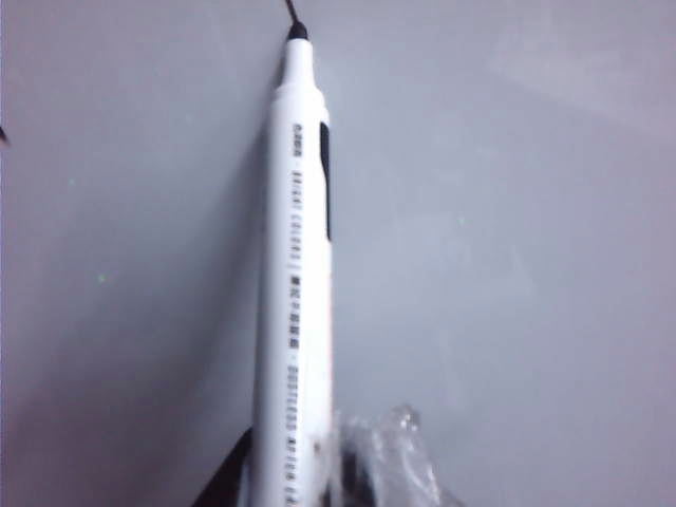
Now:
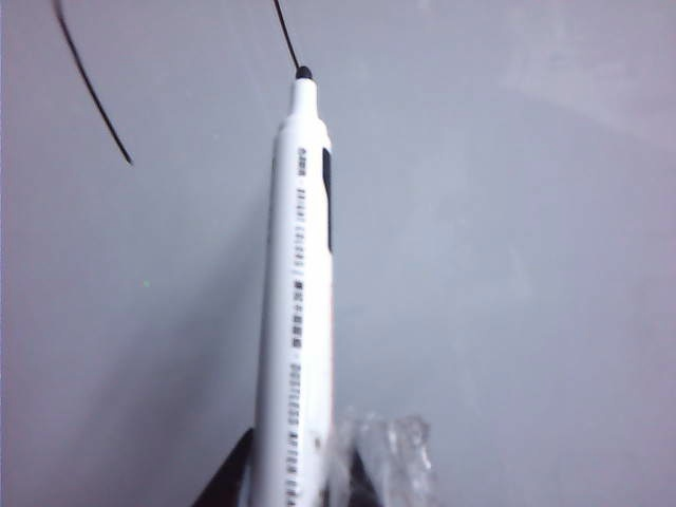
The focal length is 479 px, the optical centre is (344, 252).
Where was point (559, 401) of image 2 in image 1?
[624, 482]
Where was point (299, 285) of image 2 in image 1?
moved
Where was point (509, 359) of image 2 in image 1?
[563, 430]
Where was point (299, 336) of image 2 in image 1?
moved
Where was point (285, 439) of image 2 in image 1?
moved
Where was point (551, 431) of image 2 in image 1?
out of view
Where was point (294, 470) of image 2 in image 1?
moved
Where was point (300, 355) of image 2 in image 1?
moved
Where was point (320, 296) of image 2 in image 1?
moved
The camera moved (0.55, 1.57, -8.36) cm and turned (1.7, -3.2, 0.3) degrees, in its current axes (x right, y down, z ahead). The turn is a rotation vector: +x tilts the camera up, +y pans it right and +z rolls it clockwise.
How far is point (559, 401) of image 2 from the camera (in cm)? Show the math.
Match in image 1: (624, 482)
Lens distortion: small
Corrected for the turn = (624, 482) rotated by (-1.7, 3.2, -0.3) degrees = (667, 507)
Disparity in x = 667 - 559 = 108 px
Pixels from centre = 667 - 344 = 323 px
Depth = (focal length * move right - pixels from centre * move ahead) / disparity = (479 * 0.55 - 323 * (-8.36)) / 108 = (263.45 - (-2700.28)) / 108 = 2963.73 / 108 = 27.4 cm
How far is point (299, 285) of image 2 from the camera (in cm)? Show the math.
Match in image 1: it moved, so can't triangulate
Depth by eye ~ 10.0 cm
